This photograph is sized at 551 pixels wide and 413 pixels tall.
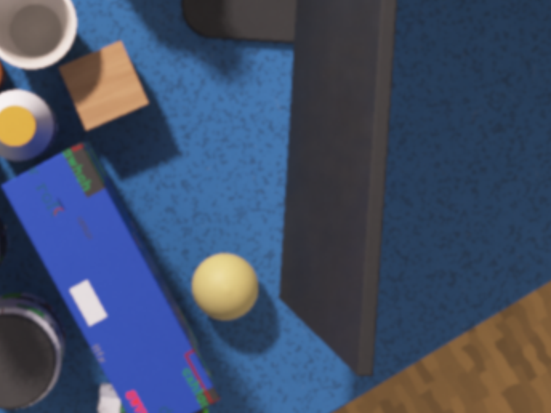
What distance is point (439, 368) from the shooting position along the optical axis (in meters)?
1.978

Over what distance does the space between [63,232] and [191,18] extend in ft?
1.067

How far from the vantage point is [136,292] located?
3.222 feet

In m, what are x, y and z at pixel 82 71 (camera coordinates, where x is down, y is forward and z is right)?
(-0.104, 1.197, -0.149)

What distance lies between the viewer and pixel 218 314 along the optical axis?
1.226 m

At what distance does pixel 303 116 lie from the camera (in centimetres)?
107.2

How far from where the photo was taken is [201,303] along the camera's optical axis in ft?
4.028

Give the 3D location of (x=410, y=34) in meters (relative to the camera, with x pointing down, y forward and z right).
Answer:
(-0.141, 1.275, 0.111)

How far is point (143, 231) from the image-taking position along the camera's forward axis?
1260 millimetres

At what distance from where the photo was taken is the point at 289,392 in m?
1.278

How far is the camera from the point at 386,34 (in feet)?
2.555
